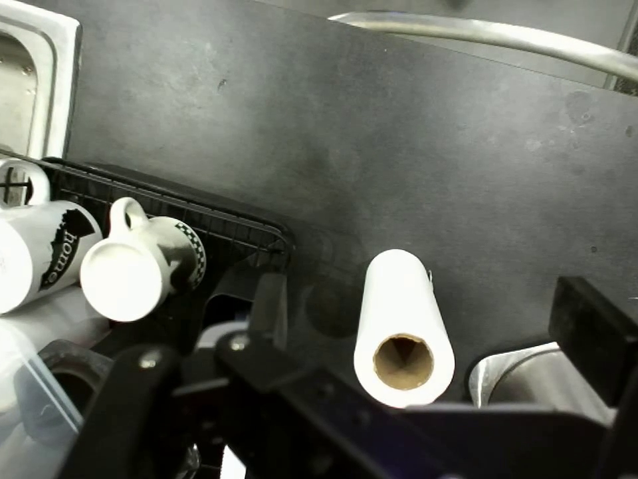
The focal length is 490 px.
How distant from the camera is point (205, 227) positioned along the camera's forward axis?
506 millimetres

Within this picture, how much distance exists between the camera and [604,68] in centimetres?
53.1

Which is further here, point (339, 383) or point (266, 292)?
point (266, 292)

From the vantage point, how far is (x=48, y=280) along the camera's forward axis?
0.43 meters

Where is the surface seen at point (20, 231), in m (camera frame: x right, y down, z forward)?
(-0.245, -0.007, 0.408)

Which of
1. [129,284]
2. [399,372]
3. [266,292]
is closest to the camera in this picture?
[266,292]

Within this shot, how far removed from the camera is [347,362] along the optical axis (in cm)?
54.7

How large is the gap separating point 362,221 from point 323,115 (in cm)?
11.7

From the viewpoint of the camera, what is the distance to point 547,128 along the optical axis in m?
0.47

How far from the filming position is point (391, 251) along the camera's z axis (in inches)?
20.12

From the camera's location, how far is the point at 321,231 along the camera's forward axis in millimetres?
522

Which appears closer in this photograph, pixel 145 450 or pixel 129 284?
pixel 145 450

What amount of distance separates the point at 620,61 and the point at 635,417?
1.845 ft

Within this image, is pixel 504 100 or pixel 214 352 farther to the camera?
pixel 504 100

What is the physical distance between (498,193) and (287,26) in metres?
0.27

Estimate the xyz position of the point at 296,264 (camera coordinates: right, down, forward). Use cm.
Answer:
(-2.5, 2.7, 53.3)

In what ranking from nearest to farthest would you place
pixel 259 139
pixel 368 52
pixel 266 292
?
1. pixel 266 292
2. pixel 368 52
3. pixel 259 139

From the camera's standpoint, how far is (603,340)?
12.8 cm

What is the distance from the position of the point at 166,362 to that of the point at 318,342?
17.78 inches

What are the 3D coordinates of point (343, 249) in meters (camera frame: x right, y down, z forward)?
(0.026, 0.011, 0.522)

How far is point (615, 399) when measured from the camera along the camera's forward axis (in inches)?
4.96

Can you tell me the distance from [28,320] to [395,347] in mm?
318

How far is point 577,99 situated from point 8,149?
730mm
